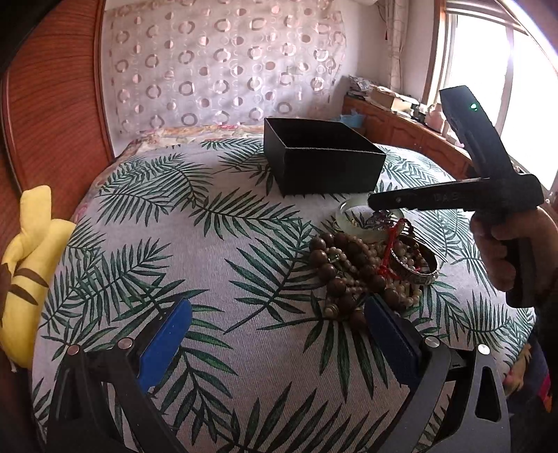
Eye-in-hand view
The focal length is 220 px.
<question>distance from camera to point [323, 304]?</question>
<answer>About 5.8 in from the camera.</answer>
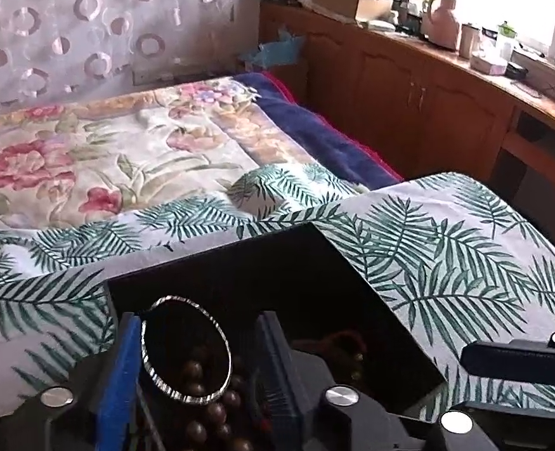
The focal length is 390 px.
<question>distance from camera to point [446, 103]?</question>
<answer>About 51.3 in from the camera.</answer>
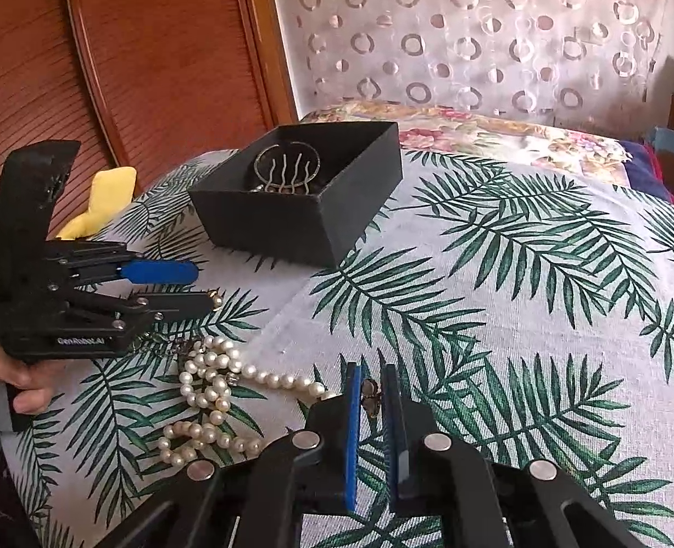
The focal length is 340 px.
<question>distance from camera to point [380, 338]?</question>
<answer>About 7.0 in from the camera.</answer>
